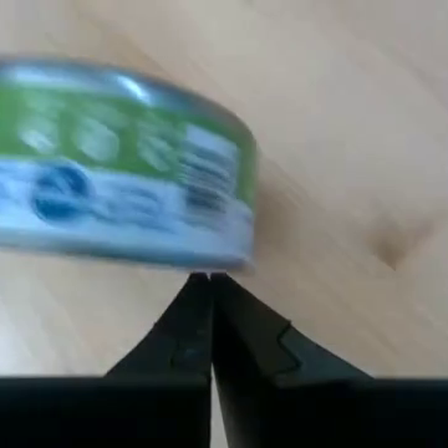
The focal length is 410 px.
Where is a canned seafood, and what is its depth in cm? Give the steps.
Position in the image: (84, 161)
Edge pixels: (72, 252), (97, 66)
Size in pixels = √((97 − 72)² + (252 − 66)²) = 188 px
Real size ≈ 3.6 cm
Distance = focal length × real size ÷ size in pixels = 410 × 3.6 ÷ 188 = 7.9 cm
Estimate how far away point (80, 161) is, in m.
0.074
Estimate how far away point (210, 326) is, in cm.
7.3
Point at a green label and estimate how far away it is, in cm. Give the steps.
Position in the image: (115, 135)
Edge pixels: (88, 167), (99, 95)
Size in pixels = √((99 − 88)² + (167 − 95)²) = 73 px
Real size ≈ 1.4 cm
Distance = focal length × real size ÷ size in pixels = 410 × 1.4 ÷ 73 = 7.9 cm
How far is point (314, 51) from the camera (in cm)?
13.2
